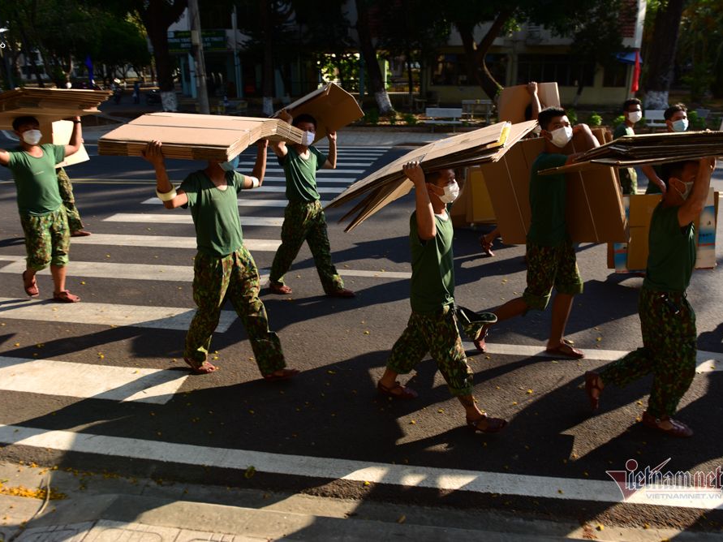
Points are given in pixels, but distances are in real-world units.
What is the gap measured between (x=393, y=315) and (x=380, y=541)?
3.33 meters

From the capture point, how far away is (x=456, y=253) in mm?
8479

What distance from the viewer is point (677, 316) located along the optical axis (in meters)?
4.07

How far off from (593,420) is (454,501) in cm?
142

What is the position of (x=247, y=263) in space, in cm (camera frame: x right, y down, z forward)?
(-91, -6, 492)

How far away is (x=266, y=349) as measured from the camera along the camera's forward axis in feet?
16.5

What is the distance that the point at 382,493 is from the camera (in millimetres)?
3865

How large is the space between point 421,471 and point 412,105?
28149 millimetres

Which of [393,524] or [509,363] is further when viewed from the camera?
[509,363]

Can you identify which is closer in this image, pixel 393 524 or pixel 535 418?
pixel 393 524

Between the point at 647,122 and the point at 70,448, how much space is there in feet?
67.4

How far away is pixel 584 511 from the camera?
368 cm

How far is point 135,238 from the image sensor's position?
9376 millimetres

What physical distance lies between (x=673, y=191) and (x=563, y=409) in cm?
181

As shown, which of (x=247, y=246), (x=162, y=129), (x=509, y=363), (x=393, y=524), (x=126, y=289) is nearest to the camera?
(x=393, y=524)

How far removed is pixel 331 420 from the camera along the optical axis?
464 cm

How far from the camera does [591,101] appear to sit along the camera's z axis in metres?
31.0

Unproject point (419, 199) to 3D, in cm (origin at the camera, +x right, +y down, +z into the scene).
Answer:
(36, -45, 383)

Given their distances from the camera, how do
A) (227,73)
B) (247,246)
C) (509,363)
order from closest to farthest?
(509,363), (247,246), (227,73)

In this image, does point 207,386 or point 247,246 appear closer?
point 207,386

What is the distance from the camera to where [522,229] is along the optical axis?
19.1ft

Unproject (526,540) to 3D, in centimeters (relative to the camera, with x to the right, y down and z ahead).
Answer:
(89, 146, 335)

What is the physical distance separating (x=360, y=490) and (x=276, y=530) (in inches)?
25.7
